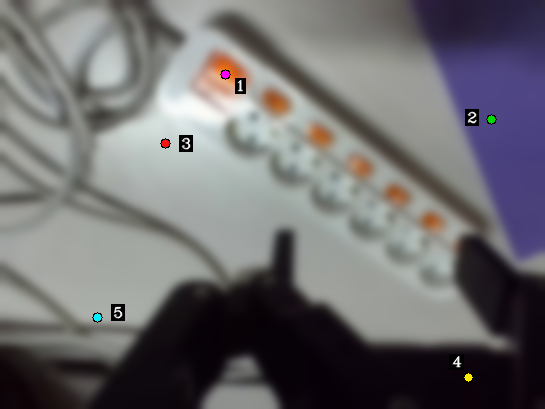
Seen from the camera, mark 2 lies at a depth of 34.2 cm.
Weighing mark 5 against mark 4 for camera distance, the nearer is mark 4.
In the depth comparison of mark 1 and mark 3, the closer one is mark 1.
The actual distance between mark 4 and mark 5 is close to 44.9 cm.
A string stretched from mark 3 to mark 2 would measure 28.0 cm.
